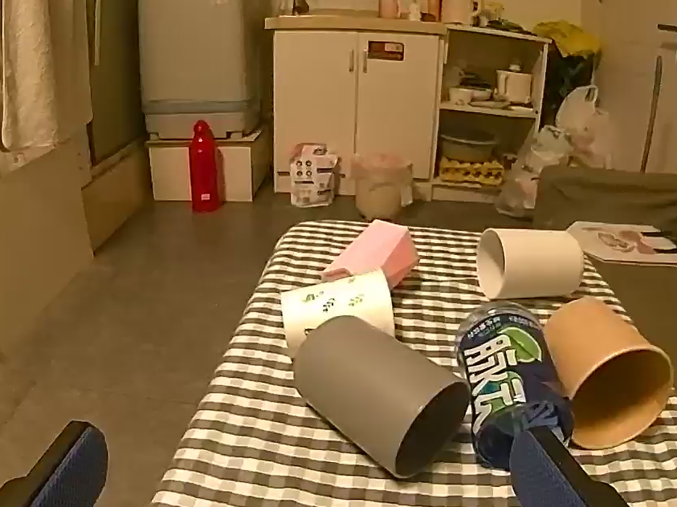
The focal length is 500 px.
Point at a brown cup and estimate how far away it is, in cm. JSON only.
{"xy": [617, 377], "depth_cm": 33.0}
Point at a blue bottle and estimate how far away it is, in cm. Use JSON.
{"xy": [501, 348], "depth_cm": 30.3}
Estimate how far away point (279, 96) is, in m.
2.01
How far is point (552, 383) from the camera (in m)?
0.27
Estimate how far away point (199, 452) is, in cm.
30.4
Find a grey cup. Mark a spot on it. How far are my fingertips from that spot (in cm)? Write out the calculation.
Where the fingertips would meet: pixel (307, 416), depth ≈ 13.1 cm
Grey cup: pixel (394, 403), depth ≈ 26.3 cm
Forward = object depth - fingertip depth = 26.3 - 13.1 = 13.2 cm
Right of the fingertips ≈ 4.8 cm
Down from the fingertips ≈ 2.9 cm
Straight-line distance = √(forward² + right² + down²) = √(13.2² + 4.8² + 2.9²) = 14.3 cm
